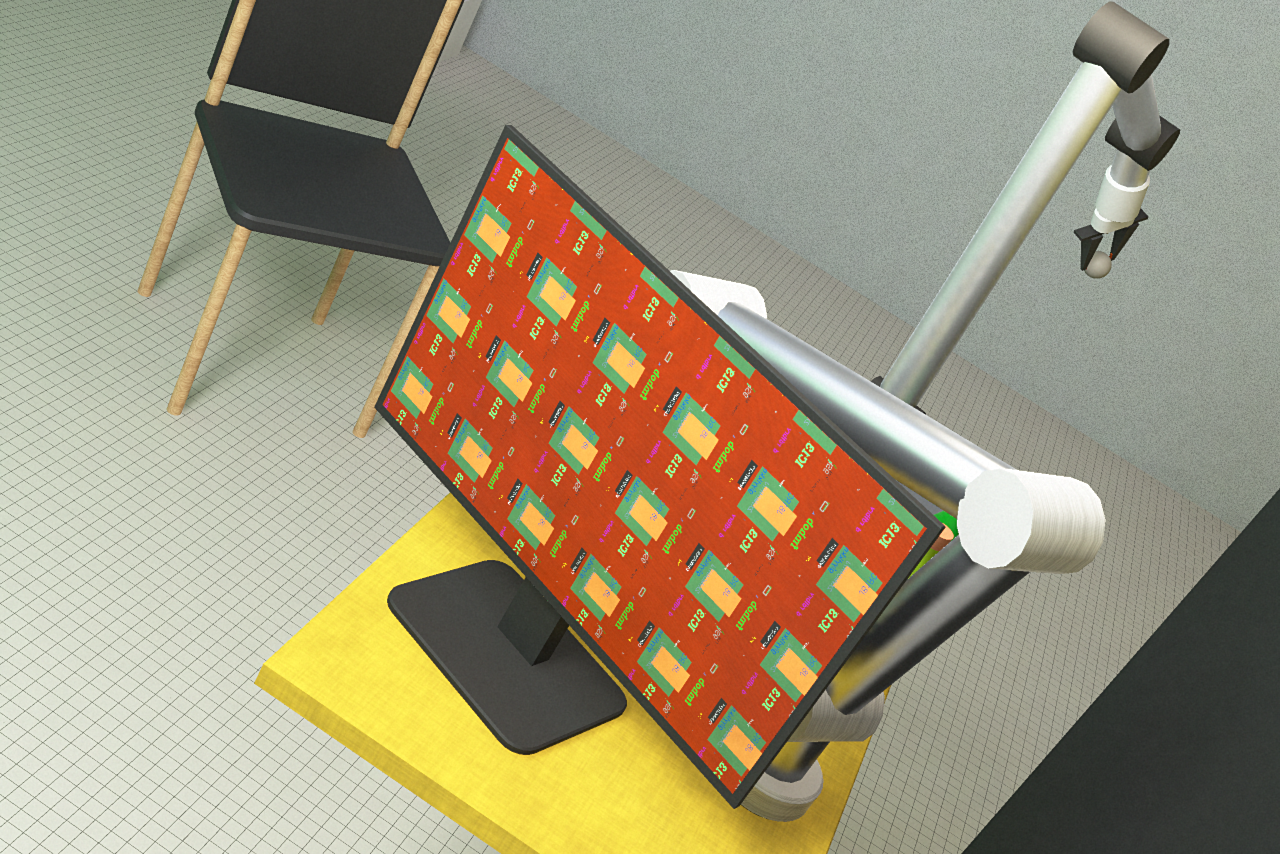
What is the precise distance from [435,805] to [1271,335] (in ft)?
12.737

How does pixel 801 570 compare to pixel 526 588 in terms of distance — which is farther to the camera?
pixel 526 588

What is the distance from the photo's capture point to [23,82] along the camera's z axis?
3.634 meters

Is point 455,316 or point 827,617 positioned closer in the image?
point 827,617

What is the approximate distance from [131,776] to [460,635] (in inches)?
38.98

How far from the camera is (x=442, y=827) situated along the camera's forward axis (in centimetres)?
243.8

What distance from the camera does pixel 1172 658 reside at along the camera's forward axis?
1.935 meters

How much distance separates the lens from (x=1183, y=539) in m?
4.610

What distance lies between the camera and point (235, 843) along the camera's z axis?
2238 mm

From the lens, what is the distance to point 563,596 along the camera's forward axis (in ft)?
4.761

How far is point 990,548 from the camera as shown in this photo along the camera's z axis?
1270 mm

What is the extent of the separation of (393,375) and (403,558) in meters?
0.184

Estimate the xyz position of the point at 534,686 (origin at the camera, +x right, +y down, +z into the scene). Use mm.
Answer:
(-101, 248, 1484)

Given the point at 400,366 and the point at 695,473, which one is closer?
the point at 695,473

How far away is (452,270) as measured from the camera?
58.52 inches

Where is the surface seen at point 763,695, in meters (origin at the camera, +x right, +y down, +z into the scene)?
(0.105, 0.228, 1.318)

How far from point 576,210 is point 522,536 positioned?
31.7cm
